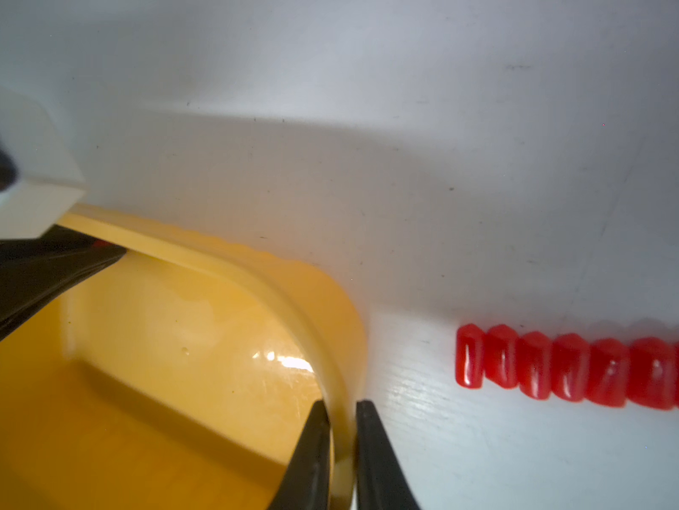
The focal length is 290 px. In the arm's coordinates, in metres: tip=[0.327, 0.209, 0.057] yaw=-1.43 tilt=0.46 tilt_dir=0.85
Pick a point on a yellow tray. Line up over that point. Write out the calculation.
Yellow tray: pixel (144, 402)
Spot straight below the gripper: (369, 350)
Offset right in the picture: about -0.152 m
Offset up in the picture: about -0.056 m
Picture right, in the arm's axes = (cos(yaw), sin(yaw)) = (cos(-1.43), sin(-1.43)) = (0.140, -0.990)
Picture up, in the arm's axes = (-sin(yaw), cos(yaw)) = (0.990, 0.140)
Move = offset right * picture right + offset up * picture up = -0.152 * (0.140, -0.990) + (-0.056) * (0.990, 0.140) = (-0.077, 0.143) m
Goal = tip + move = (0.327, 0.209) + (-0.077, 0.143) = (0.250, 0.352) m
Distance to move = sqrt((-0.077)^2 + 0.143^2) = 0.162 m
Lined up before moving (within 0.02 m)? 0.162 >= 0.02, so no
